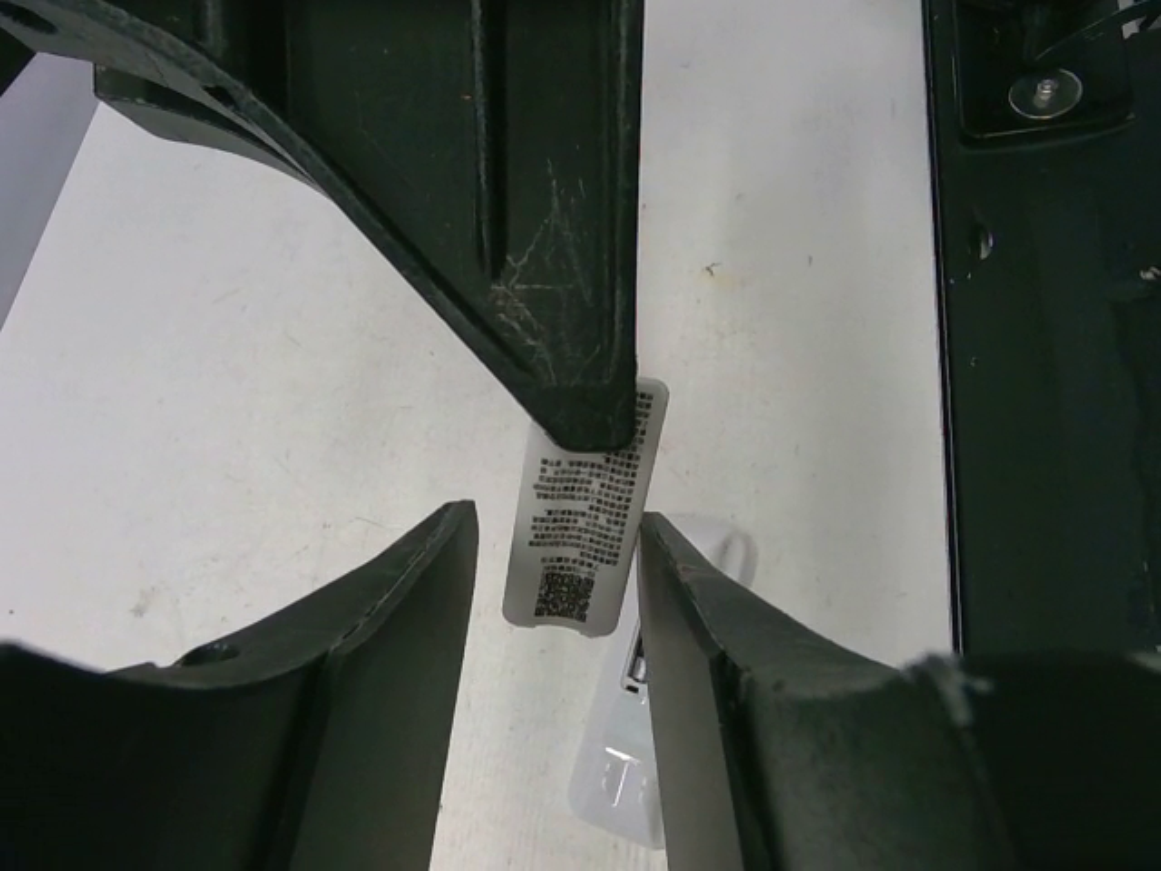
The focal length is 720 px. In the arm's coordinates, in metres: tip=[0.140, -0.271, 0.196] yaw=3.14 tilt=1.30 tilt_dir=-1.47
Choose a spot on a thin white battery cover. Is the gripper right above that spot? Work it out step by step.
Thin white battery cover: at (581, 518)
Going straight down, the gripper lands at: (552, 525)
Gap right in the picture ≈ 0.010 m
Gap up in the picture ≈ -0.002 m
Picture right, in the arm's axes = (cos(yaw), sin(yaw)) = (cos(3.14), sin(3.14)) = (-1.000, 0.002)
Picture up, in the arm's axes = (-sin(yaw), cos(yaw)) = (-0.002, -1.000)
Move = gap right × picture right + gap up × picture up = 0.010 × (-1.000, 0.002) + (-0.002) × (-0.002, -1.000) = (-0.010, 0.002) m
New position = tip + move = (0.140, -0.271) + (-0.010, 0.002) = (0.130, -0.269) m
Length of the move = √((-0.010)² + 0.002²) = 0.010 m
Lined up (within 0.02 m)? 0.010 < 0.02, so yes
